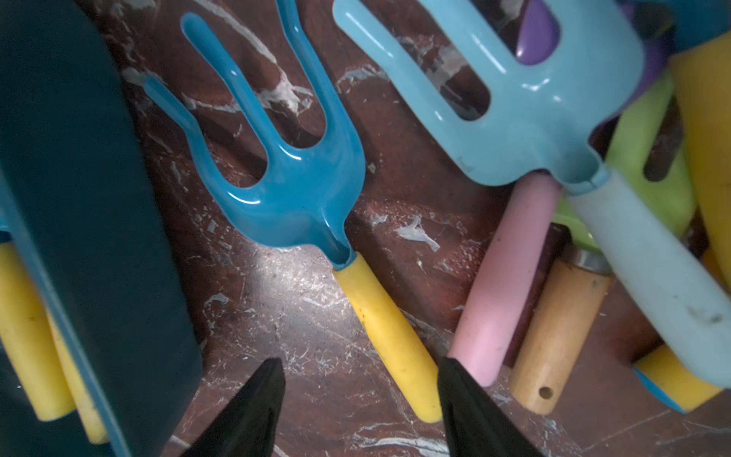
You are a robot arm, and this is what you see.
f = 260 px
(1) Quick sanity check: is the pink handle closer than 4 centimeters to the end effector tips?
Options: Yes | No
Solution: No
